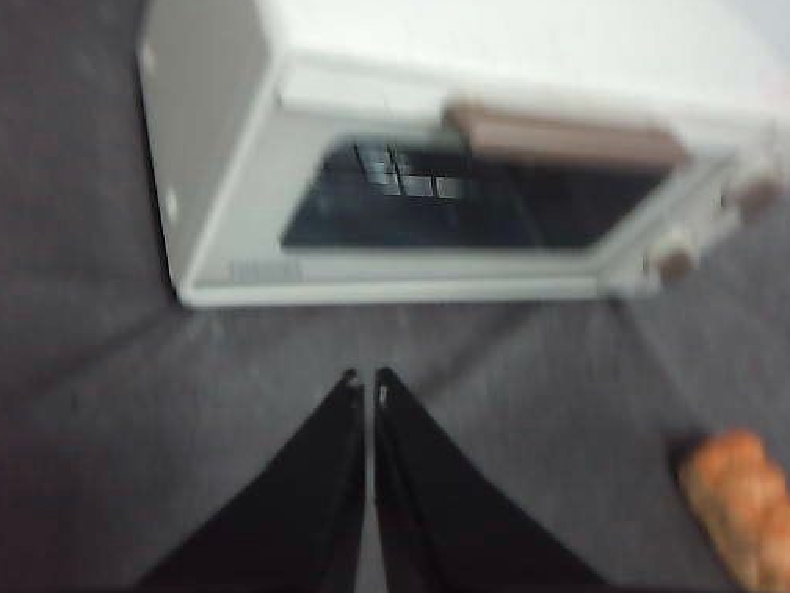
Query: If you index the photo as a matrix with rows counted from the top, does the cream-white boxy Toshiba toaster oven at column 430, row 87 sit in an earlier row than the bread at column 764, row 540?
[A] no [B] yes
Result: [B] yes
Query: If a vertical line is drawn on the image halfway between the bread at column 764, row 540 and the cream-white boxy Toshiba toaster oven at column 430, row 87, is the cream-white boxy Toshiba toaster oven at column 430, row 87 to its right or left?
[A] right [B] left
Result: [B] left
Query: To have a horizontal scan of the image reach the cream-white boxy Toshiba toaster oven at column 430, row 87 before the bread at column 764, row 540, should it begin at the right or left edge?
[A] right [B] left
Result: [B] left
Query: Calling sorted(objects, key=lambda o: o.y) on pixel coordinates with y pointing down, which is first, the bread at column 764, row 540 or the cream-white boxy Toshiba toaster oven at column 430, row 87?
[A] the bread [B] the cream-white boxy Toshiba toaster oven
Result: [B] the cream-white boxy Toshiba toaster oven
